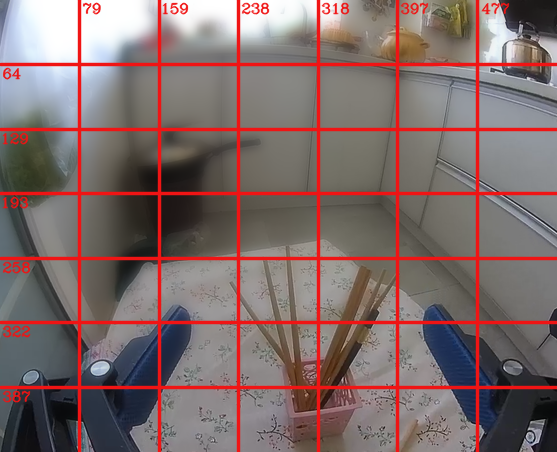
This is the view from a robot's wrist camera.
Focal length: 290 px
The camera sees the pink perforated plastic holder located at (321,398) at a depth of 297 millimeters.
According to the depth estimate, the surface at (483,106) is 703 millimeters from the camera.
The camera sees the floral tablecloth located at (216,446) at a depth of 284 millimeters.
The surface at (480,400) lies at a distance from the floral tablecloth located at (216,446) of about 357 millimeters.
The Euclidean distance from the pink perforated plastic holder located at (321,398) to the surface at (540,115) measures 858 millimeters.
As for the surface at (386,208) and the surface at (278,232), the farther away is the surface at (386,208).
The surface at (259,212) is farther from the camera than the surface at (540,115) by 917 millimeters.
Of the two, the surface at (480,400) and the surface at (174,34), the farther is the surface at (174,34).
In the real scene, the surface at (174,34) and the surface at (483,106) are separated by 1628 millimeters, point to point.
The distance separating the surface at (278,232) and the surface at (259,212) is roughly 200 millimeters.
